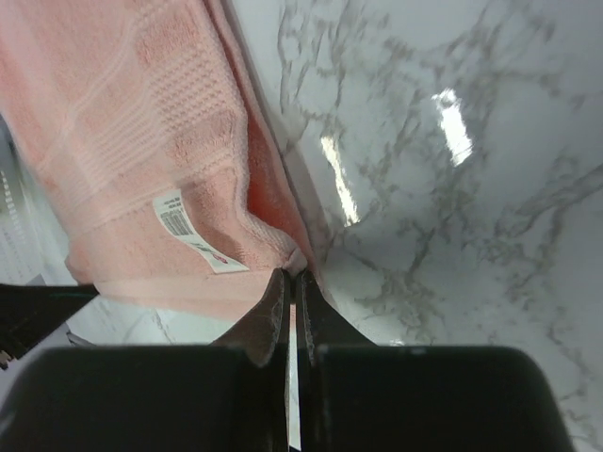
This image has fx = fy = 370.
i need the depth for the spot at pixel column 365, row 356
No need to be exact.
Answer: 34mm
Please tell me the depth of the spot at pixel column 353, row 205 as seen from the camera. No need to be exact.
Answer: 127mm
How far back from the lens is the spot at pixel column 361, row 48? No need to be exact.
Answer: 104mm
For this image, determine the depth of the spot at pixel column 164, row 52. No need to be exact.
Answer: 155mm
